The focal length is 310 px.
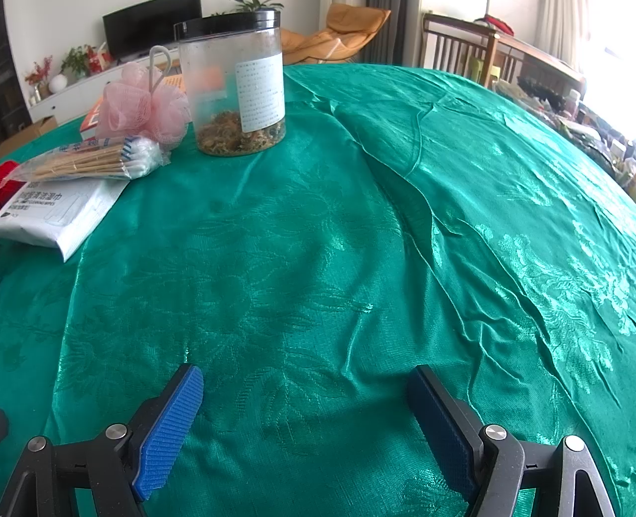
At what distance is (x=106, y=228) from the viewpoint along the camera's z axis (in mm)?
173

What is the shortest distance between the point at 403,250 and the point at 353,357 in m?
0.070

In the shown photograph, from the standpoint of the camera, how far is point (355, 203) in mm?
191

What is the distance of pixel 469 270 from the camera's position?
6.12 inches

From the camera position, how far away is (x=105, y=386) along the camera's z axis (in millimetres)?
103

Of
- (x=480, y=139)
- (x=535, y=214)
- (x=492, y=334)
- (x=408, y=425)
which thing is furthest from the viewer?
(x=480, y=139)

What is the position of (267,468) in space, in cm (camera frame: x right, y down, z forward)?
(-1.7, 7.3, 8.8)

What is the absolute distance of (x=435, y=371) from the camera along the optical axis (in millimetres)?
116

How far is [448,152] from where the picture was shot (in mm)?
256

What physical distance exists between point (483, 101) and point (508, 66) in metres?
2.505

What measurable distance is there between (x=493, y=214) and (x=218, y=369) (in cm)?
20.1

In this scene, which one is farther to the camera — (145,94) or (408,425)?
(145,94)

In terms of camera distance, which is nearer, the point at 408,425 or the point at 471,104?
the point at 408,425

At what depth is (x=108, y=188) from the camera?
0.610 feet

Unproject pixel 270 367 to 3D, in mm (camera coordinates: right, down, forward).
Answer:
(-19, 43, 116)

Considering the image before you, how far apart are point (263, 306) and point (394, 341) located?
6.0cm

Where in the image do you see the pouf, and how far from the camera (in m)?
(145, 104), 0.191 m

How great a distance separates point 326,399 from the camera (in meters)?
0.108
